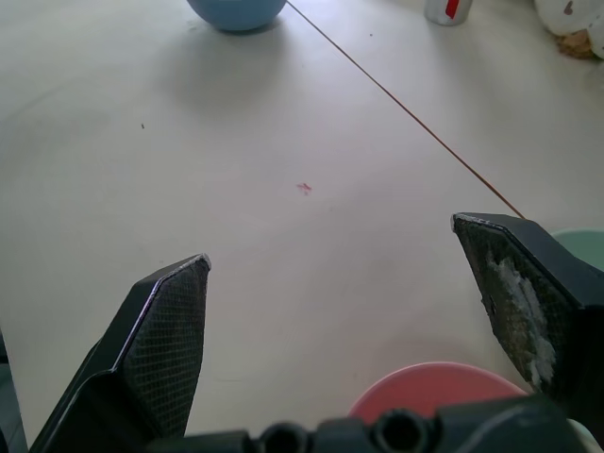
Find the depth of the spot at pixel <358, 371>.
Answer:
0.236 meters.
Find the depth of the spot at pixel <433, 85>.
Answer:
0.389 meters.
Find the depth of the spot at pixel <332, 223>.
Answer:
0.294 meters.
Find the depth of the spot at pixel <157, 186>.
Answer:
0.313 meters.
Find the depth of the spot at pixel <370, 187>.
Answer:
0.316 meters.
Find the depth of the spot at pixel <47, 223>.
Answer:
0.296 meters.
